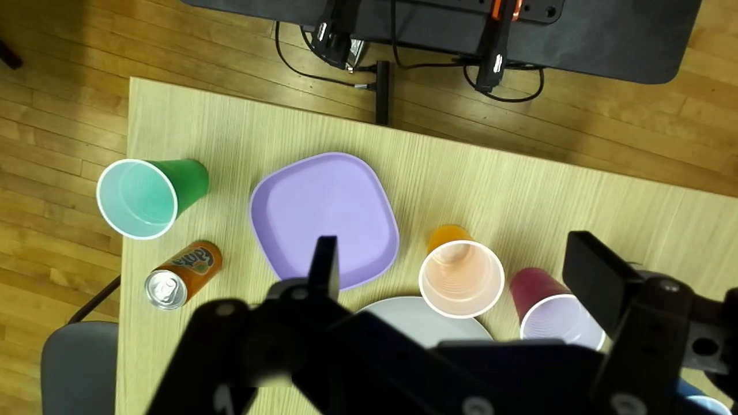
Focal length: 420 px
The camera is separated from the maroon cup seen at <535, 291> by 504 millimeters.
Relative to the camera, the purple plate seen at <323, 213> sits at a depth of 582 millimeters.
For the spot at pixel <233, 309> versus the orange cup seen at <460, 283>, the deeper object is the orange cup seen at <460, 283>.
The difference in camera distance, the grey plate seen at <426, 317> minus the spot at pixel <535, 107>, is -623 millimeters.
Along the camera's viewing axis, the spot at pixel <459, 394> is 73 millimeters out.
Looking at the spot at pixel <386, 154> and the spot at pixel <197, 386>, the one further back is the spot at pixel <386, 154>.
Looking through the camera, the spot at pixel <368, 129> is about 552 millimeters away.
